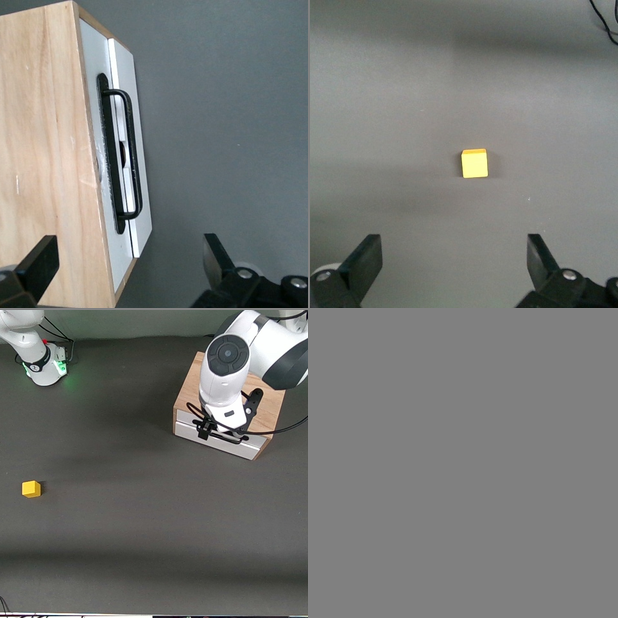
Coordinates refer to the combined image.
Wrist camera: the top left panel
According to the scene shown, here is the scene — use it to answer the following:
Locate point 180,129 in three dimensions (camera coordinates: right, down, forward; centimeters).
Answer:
(4.7, -4.5, 45.3)

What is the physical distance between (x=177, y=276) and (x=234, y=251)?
0.403 ft

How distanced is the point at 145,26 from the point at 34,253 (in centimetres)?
41.9

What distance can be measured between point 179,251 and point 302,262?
22.0cm

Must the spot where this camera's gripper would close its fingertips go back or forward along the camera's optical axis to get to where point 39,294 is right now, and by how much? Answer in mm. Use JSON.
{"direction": "back", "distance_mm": 39}

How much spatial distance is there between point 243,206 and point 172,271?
0.19 metres

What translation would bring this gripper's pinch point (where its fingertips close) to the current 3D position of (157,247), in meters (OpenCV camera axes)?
(0.022, 0.122, 0.331)

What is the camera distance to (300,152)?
0.42 m

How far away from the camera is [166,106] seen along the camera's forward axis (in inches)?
17.76

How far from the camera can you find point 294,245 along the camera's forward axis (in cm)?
44.6

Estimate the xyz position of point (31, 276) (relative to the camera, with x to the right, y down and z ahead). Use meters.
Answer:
(-0.059, 0.059, 0.116)

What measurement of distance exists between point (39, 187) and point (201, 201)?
11.46 inches

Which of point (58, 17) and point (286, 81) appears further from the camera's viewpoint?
point (286, 81)

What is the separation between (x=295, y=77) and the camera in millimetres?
407

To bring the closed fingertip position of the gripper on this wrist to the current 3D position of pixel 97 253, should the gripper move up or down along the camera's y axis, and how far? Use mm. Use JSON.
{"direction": "down", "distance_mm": 49}

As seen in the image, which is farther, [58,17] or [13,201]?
[13,201]

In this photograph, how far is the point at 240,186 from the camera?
0.45 metres

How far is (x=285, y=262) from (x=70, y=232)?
0.39m

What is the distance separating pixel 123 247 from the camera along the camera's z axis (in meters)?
0.34

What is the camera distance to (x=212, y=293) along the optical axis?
0.09 m

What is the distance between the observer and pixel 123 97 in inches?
11.62

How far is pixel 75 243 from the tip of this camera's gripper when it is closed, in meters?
0.15

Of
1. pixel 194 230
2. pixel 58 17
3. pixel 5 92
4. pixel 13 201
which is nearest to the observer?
pixel 58 17

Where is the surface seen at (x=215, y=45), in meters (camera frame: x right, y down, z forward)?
(0.104, -0.183, 0.421)

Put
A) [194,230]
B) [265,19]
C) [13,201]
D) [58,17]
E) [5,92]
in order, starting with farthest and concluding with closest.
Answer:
[194,230] > [265,19] > [13,201] > [5,92] > [58,17]

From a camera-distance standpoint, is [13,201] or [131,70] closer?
[13,201]

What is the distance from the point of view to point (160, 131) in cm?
45.9
